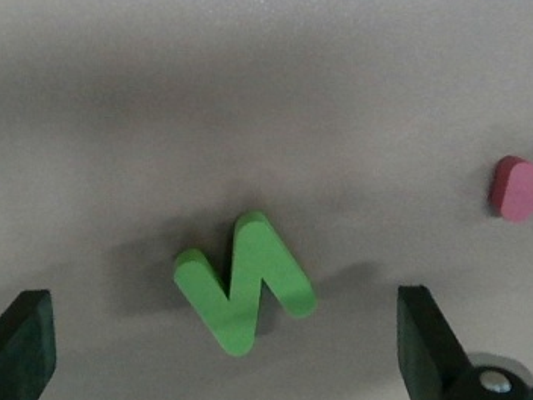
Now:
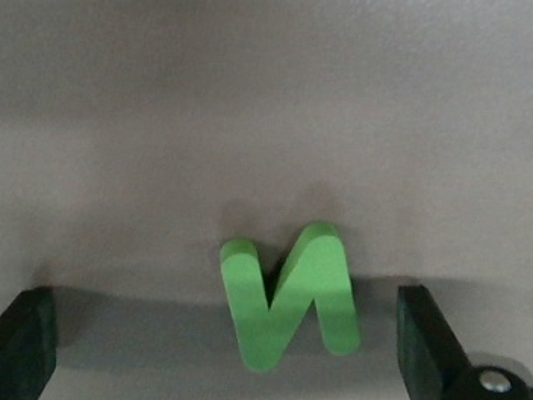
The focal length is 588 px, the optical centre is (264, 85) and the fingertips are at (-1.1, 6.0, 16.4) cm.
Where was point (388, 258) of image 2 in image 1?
[315, 220]
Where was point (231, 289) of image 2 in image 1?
[190, 292]
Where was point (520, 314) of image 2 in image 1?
[449, 229]
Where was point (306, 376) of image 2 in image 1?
[282, 342]
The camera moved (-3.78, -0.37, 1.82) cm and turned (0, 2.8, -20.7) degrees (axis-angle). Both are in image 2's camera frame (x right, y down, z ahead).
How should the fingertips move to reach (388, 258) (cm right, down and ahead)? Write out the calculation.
Match in image 1: (315, 220)
Lens distortion: small
Without the rotation = (315, 220) rotated by (0, -2.8, 20.7) degrees = (236, 224)
Shift in x = 236 − 388 = -152 px
Pixels from centre = 236 − 264 = -28 px
Depth = (focal length × move right − pixels from centre × move ahead) ÷ shift = (588 × (-3.78) − (-28) × 1.82) ÷ (-152) = (-2222.64 − (-50.96)) ÷ (-152) = -2171.68 ÷ (-152) = 14.3 cm
Right of the camera = (x − centre x) × depth ÷ focal length = (388 − 264) × 14.3 ÷ 588 = 3.0 cm
Down from the camera = (y − centre y) × depth ÷ focal length = (258 − 85) × 14.3 ÷ 588 = 4.2 cm
From the fingertips = (right, down, depth) − fingertips = (3.0, 4.2, 14.3) − (-1.1, 6.0, 16.4) = (4.1, -1.8, -2.1) cm
Between the fingers? no
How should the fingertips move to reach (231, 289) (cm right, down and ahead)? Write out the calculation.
Match in image 1: (190, 292)
Lens distortion: small
Without the rotation = (190, 292) rotated by (0, -2.8, 20.7) degrees = (92, 249)
Shift in x = 92 − 231 = -139 px
Pixels from centre = 92 − 264 = -172 px
Depth = (focal length × move right − pixels from centre × move ahead) ÷ shift = (588 × (-3.78) − (-172) × 1.82) ÷ (-139) = (-2222.64 − (-313.04)) ÷ (-139) = -1909.6 ÷ (-139) = 13.7 cm
Right of the camera = (x − centre x) × depth ÷ focal length = (231 − 264) × 13.7 ÷ 588 = -0.8 cm
Down from the camera = (y − centre y) × depth ÷ focal length = (289 − 85) × 13.7 ÷ 588 = 4.8 cm
From the fingertips = (right, down, depth) − fingertips = (-0.8, 4.8, 13.7) − (-1.1, 6.0, 16.4) = (0.3, -1.2, -2.7) cm
Between the fingers? maybe
